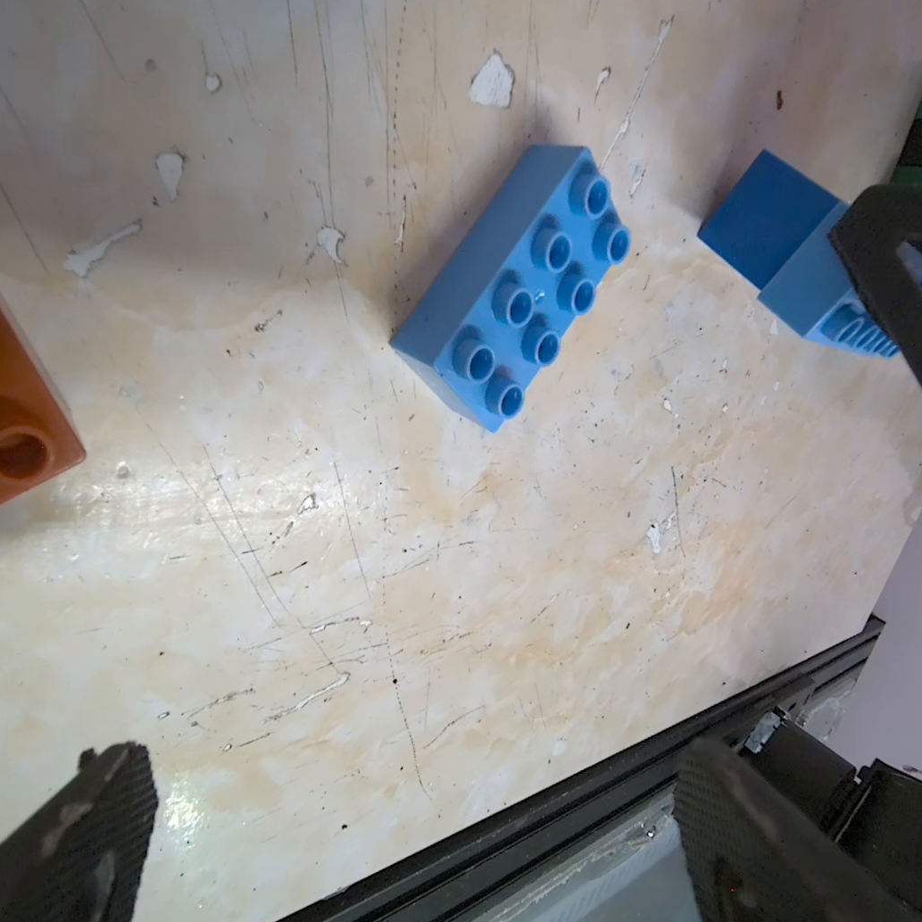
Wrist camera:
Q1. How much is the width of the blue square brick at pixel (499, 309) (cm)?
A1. 3.6

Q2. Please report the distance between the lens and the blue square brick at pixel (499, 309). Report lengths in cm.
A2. 14.2

